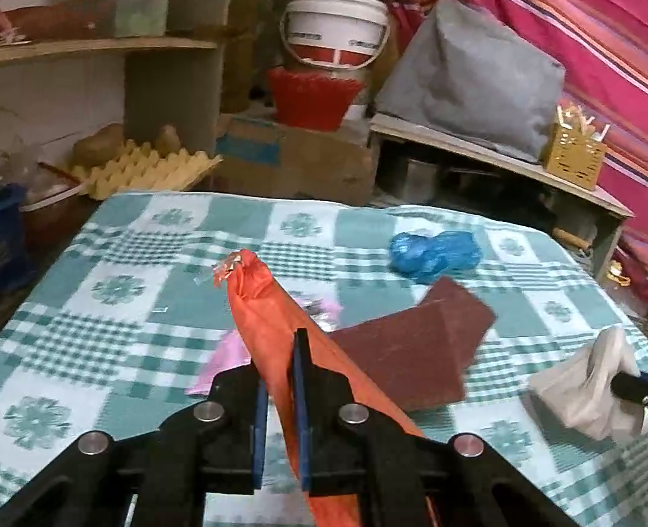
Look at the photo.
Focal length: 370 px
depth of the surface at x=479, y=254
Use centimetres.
41.8 centimetres.
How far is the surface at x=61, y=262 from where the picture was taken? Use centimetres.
30.9 centimetres.
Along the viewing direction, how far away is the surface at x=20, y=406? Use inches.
6.7 inches.
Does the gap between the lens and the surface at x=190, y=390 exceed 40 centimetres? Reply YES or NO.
NO.
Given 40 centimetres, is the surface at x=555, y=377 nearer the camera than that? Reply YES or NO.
YES.
